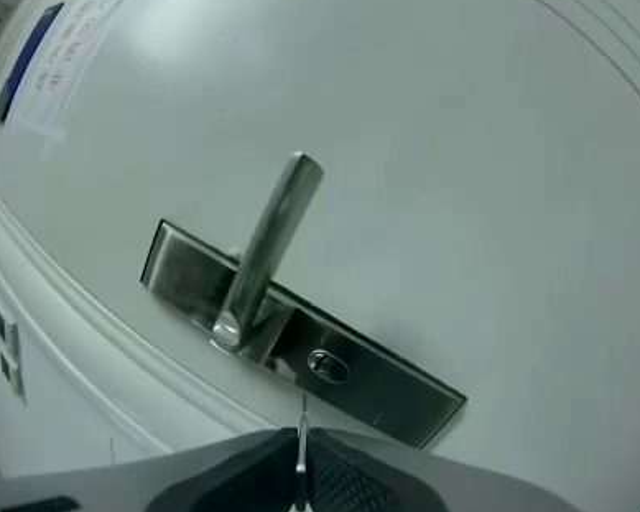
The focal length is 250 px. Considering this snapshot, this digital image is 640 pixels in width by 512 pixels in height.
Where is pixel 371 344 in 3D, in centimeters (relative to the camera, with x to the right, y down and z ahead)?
(4.1, 6.8, 18.4)

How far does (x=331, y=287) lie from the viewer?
0.647 feet

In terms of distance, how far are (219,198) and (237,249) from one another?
0.159 feet

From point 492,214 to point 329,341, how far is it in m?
0.17

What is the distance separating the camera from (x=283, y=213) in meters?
0.14

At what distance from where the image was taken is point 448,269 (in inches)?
7.33

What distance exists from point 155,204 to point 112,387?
0.693ft

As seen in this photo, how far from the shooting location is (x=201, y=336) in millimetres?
212

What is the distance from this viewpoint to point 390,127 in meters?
0.19

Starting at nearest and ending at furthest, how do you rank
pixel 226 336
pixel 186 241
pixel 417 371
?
1. pixel 226 336
2. pixel 417 371
3. pixel 186 241

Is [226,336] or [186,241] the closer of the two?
[226,336]

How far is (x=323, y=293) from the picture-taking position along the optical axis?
0.20 m

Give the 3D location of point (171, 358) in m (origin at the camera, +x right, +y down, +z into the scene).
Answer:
(-0.154, 0.100, 0.216)

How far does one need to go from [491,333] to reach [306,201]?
18.0 cm

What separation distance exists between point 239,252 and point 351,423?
0.18 m

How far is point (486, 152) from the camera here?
183mm

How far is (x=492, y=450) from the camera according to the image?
0.564 feet

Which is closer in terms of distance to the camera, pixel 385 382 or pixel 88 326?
pixel 385 382

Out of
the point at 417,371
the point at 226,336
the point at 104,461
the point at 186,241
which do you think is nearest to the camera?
the point at 226,336

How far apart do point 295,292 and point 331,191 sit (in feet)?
0.28

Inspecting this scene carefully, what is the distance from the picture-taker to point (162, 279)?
0.687ft

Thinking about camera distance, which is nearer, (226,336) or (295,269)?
(226,336)

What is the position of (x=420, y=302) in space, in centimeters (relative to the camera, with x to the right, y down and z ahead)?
(8.0, 3.4, 18.8)
